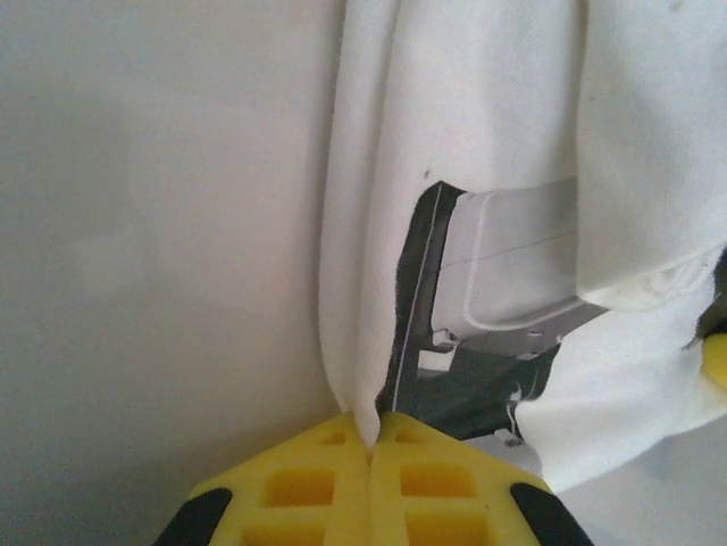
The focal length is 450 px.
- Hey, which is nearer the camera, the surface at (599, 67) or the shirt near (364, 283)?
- The shirt near (364, 283).
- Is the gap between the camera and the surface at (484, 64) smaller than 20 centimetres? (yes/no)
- Yes.
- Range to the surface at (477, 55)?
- Roughly 9.0 centimetres.
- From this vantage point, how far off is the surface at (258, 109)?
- Roughly 7.0 centimetres.
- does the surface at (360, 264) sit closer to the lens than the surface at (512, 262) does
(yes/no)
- Yes.
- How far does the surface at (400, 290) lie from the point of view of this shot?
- Roughly 9.4 centimetres.
